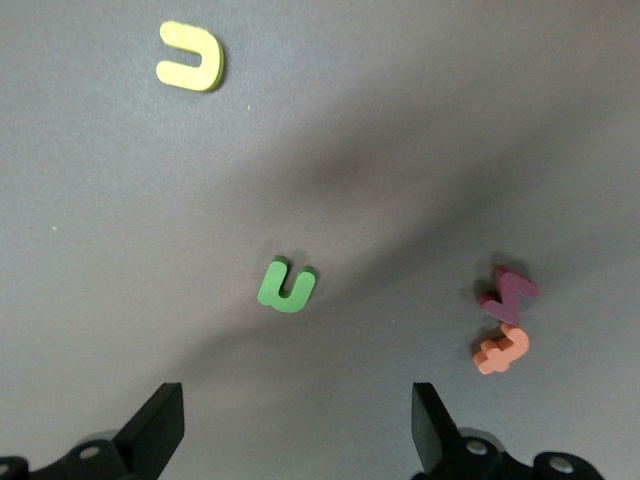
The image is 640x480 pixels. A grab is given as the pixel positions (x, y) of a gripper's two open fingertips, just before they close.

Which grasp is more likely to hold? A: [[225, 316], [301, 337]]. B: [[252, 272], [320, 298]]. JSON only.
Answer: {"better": "B", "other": "misses"}

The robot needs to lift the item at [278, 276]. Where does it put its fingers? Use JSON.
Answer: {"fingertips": [[241, 268], [330, 298]]}

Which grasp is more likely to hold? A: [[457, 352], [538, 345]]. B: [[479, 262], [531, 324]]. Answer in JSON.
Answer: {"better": "A", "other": "slips"}

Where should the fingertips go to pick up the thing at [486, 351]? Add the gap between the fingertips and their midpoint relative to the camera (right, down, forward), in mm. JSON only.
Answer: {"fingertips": [[465, 385], [533, 247]], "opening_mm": 84, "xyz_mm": [91, 40, 201]}

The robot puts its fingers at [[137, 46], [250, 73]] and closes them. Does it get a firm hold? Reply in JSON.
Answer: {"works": true}

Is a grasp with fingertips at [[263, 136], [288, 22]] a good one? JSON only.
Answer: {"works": false, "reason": "misses"}

